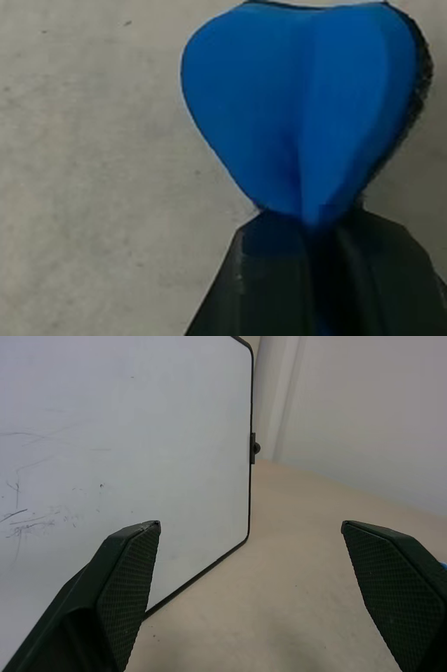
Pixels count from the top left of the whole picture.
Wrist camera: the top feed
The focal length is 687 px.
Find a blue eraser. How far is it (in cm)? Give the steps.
Location: (305, 103)
Edge pixels: (208, 24), (388, 152)
Span in pixels = sqrt((388 - 208)^2 + (152 - 24)^2) = 221 px
Physical span ≈ 3.1 cm
Depth = focal length * physical span / span in pixels = 687 * 3.1 / 221 = 9.6 cm
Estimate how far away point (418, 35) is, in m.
0.089
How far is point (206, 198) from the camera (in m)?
0.130
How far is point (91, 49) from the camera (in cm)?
15.0
